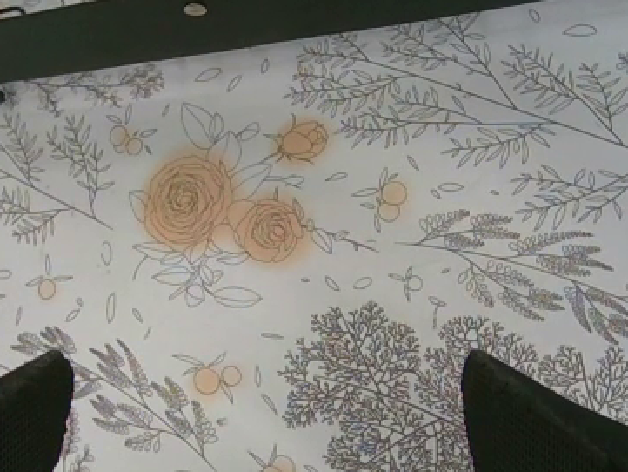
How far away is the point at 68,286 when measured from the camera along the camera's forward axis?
30.0 centimetres

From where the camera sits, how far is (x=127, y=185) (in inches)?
11.93

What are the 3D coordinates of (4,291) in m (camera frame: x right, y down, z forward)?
(-0.144, 0.026, 0.307)

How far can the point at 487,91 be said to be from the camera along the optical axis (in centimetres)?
27.3

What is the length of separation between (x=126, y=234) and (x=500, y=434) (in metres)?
0.21

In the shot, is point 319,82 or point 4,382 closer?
point 4,382

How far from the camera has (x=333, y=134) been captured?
28.5 centimetres

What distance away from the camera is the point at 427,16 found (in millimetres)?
260

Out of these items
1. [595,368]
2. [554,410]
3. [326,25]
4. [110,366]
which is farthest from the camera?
[110,366]

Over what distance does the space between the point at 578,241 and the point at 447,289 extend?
0.162ft

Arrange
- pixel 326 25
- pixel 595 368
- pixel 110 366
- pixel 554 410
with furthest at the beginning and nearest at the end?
pixel 110 366, pixel 326 25, pixel 595 368, pixel 554 410

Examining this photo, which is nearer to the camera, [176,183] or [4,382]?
[4,382]

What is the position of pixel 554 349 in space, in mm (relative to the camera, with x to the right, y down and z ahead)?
(85, 41, 247)

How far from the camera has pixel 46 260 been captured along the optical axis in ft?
1.00

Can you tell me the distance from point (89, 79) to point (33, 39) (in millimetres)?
56

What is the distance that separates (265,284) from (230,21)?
0.10m

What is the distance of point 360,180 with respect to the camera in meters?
0.28

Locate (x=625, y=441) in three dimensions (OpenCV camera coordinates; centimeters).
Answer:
(4.2, 2.8, 9.4)

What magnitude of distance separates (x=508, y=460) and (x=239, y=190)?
0.633 ft

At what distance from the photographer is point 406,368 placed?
0.845 feet

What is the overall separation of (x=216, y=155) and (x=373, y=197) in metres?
0.07

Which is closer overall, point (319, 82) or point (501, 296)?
point (501, 296)

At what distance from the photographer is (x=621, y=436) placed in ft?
0.32
